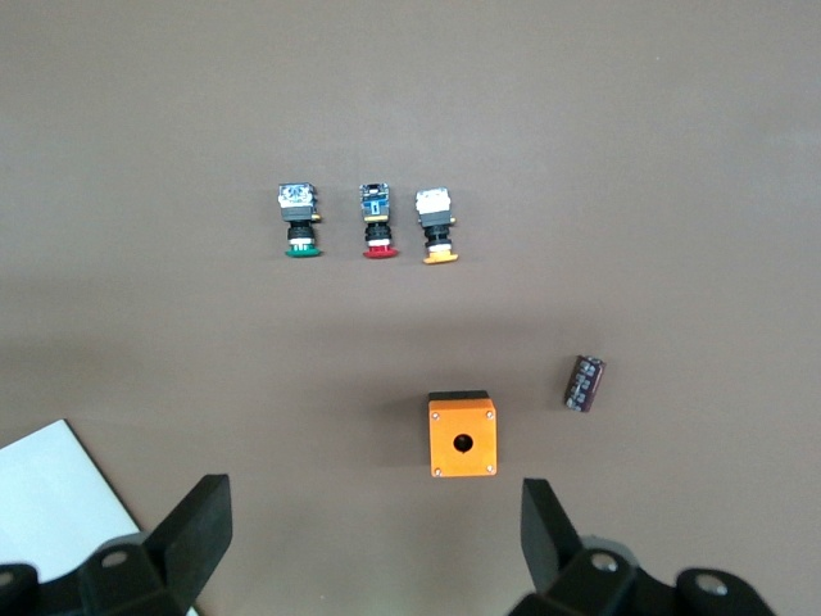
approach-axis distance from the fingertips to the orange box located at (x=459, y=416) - 36.6 cm.
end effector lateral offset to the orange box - 6.4 cm right.
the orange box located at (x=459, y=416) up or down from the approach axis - Down.
